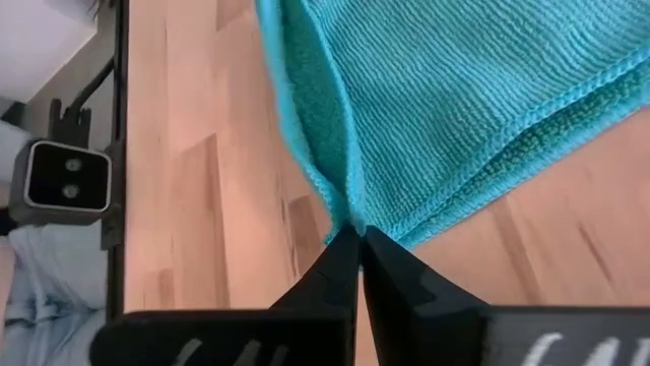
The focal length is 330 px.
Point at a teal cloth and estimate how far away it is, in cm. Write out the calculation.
Pixel: (443, 93)
Opposite edges: (281, 124), (612, 124)
Span in the image = 612 - 281 = 331 px
Real span ~ 12.5 cm
Distance from the camera = focal length * real span / span in the image = 330 * 12.5 / 331 = 12.5 cm
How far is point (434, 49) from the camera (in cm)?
13.1
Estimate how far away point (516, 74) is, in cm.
11.4
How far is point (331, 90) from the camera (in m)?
0.147
